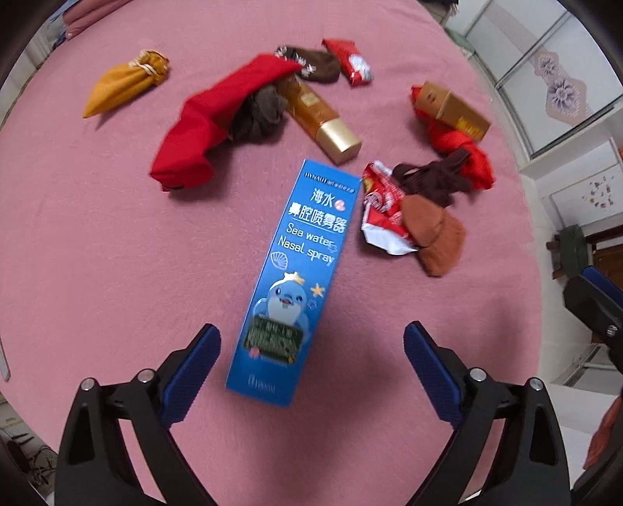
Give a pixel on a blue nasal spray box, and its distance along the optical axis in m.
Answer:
(295, 280), 0.164 m

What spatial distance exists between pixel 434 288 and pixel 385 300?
0.054 meters

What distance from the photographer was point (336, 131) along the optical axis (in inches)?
7.30

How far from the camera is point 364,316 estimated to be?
0.194 metres

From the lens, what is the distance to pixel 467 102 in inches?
10.43

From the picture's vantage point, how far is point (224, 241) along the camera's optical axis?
192 millimetres

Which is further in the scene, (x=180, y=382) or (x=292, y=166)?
(x=292, y=166)

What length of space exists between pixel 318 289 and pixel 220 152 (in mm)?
161

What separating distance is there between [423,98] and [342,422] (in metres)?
0.307

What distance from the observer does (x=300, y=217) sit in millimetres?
167

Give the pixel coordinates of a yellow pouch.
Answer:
(124, 81)

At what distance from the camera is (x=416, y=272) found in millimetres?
206

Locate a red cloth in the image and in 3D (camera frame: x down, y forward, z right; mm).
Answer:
(218, 116), at (-112, 152, -73)

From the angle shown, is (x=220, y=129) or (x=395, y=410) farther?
(x=395, y=410)

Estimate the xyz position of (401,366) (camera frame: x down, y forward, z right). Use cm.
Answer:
(9.5, 19.0, 8.0)

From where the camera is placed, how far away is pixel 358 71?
0.696 ft

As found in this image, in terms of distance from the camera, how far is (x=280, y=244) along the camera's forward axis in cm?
16.4

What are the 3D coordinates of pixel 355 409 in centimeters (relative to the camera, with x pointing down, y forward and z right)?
(13.1, 17.9, 3.8)

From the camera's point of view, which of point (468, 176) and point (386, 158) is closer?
point (468, 176)

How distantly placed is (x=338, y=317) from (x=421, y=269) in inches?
3.55

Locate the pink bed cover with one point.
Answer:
[97,253]

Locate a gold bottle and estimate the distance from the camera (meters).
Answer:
(322, 116), 0.186 meters
